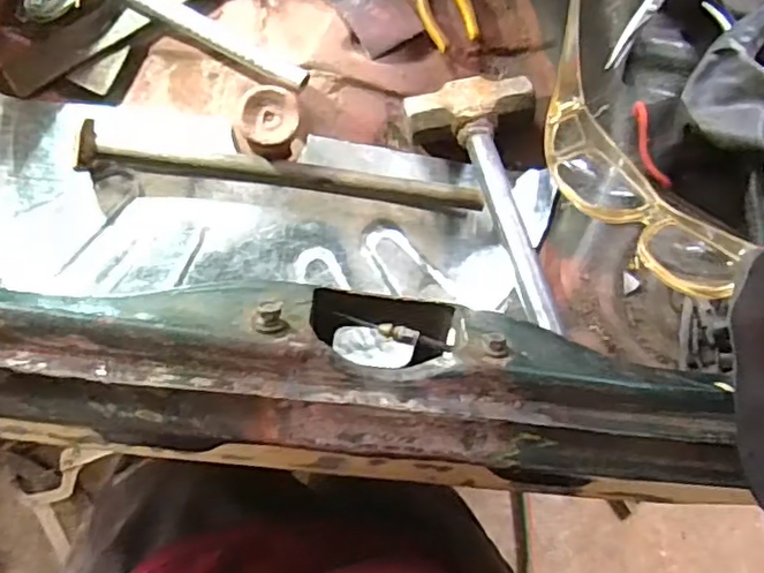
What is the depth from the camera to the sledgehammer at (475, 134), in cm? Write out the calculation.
Edges: (524, 77), (555, 334)
Physical size parallel to the image plane: about 23.3 cm
Size in the image = sqrt((555 - 524)^2 + (334 - 77)^2) = 259 px
Focal length: about 680 px
Depth = focal length * physical size / size in the image = 680 * 23.3 / 259 = 61.2 cm
